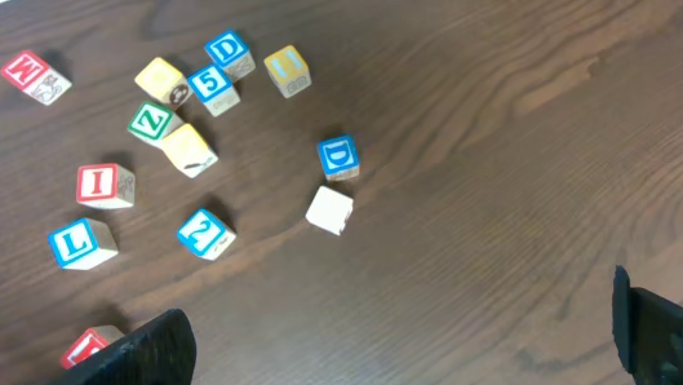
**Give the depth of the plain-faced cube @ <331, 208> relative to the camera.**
~35.7 centimetres.

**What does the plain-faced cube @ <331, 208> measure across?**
~3.3 centimetres.

